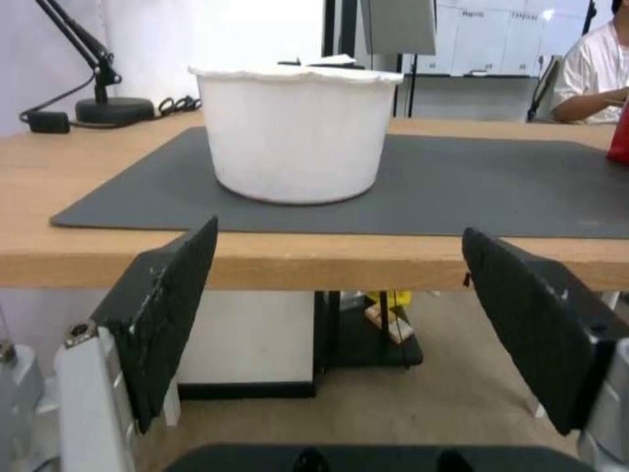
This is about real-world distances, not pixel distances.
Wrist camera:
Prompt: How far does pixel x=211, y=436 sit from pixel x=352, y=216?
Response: Estimated: 37.9 in.

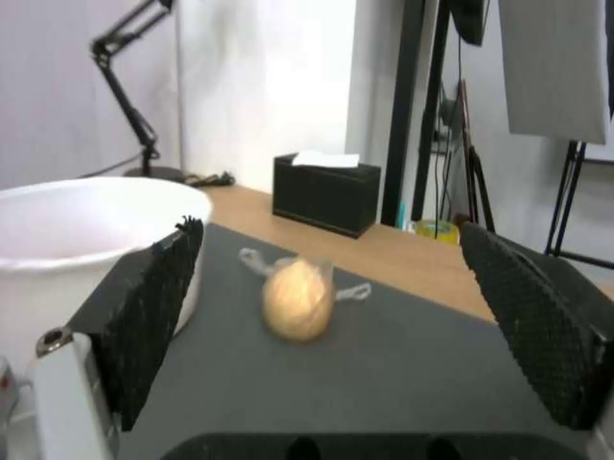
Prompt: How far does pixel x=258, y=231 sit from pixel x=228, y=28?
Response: Estimated: 18.4 in.

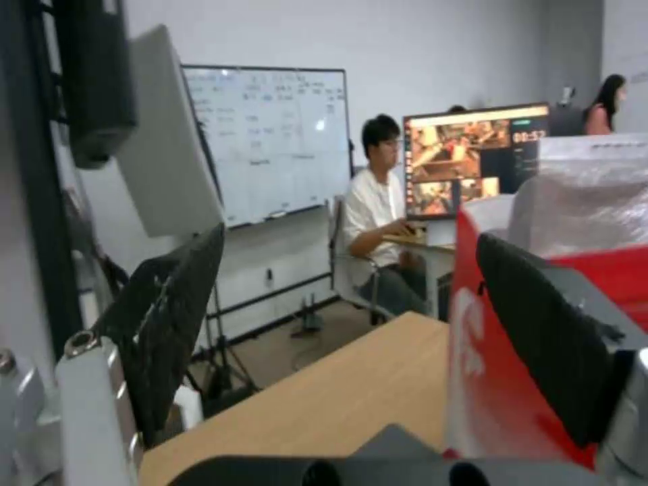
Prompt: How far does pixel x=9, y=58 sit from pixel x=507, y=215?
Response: Estimated: 29.6 in.

